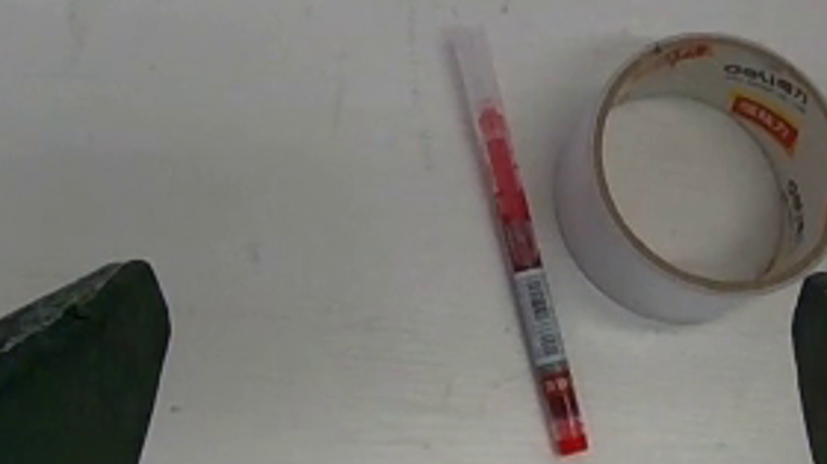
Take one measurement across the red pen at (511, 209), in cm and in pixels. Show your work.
True size ≈ 14.5 cm
Opposite edges: (467, 27), (572, 455)
Apparent size = √((572 − 467)² + (455 − 27)²) = 441 px
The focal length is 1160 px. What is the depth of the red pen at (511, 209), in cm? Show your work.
Depth = focal length × true size / apparent size = 1160 × 14.5 / 441 = 38.1 cm
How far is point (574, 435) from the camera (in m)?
0.35
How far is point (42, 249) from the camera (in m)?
0.35
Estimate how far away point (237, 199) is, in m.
0.36
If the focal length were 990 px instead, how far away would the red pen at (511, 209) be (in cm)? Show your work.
Depth = focal length × true size / apparent size = 990 × 14.5 / 441 = 32.6 cm
